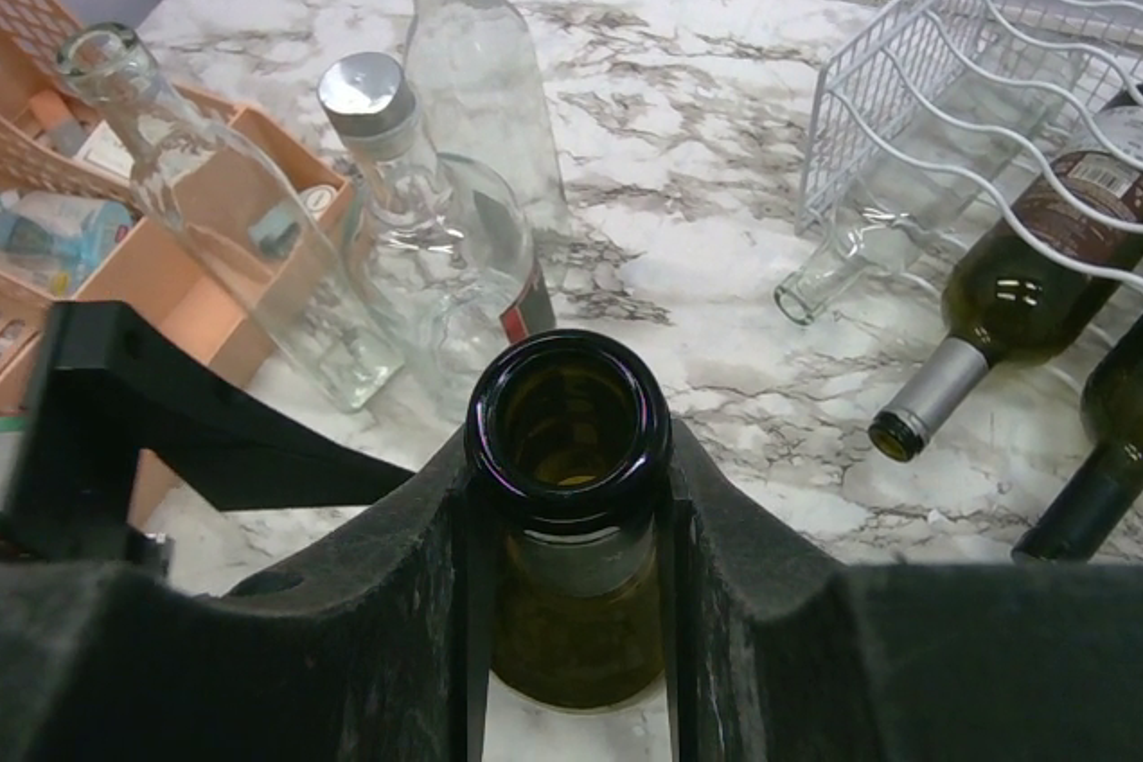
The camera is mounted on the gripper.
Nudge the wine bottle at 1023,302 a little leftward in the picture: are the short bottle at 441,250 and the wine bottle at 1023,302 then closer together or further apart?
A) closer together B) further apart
A)
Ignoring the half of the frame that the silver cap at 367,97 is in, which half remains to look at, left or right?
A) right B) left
A)
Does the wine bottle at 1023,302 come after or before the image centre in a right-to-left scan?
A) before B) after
A)
